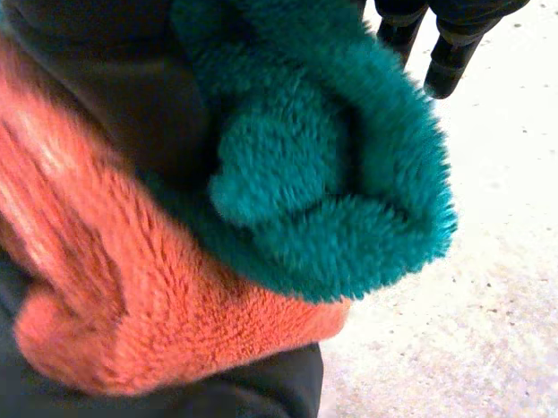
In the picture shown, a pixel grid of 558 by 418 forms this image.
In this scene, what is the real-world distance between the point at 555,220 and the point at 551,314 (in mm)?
138

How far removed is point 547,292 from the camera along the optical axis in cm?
51.1

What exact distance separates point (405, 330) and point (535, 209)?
256mm

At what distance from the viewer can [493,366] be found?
1.737 ft

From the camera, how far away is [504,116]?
49.6cm

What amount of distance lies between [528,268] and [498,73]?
0.283 metres

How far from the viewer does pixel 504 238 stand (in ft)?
1.675

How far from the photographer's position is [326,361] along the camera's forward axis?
1.829 feet

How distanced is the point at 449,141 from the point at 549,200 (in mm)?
163

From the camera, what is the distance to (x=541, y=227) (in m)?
0.504

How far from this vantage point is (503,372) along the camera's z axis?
52.9 centimetres

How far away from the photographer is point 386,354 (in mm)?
546

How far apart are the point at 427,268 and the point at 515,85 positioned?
0.285 metres

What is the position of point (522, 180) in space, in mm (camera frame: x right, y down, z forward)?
(347, -41, 501)

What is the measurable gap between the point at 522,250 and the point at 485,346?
6.08 inches

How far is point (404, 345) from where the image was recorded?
1.777 ft

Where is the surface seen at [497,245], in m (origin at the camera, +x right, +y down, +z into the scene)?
(0.318, 0.053, 0.513)

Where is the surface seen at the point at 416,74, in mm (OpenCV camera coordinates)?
(195, -192, 500)
